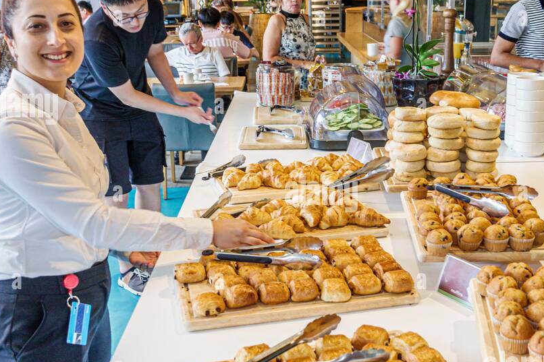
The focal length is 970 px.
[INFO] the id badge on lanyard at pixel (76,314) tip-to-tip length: 0.13 meters
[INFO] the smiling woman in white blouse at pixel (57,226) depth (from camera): 1.68 meters
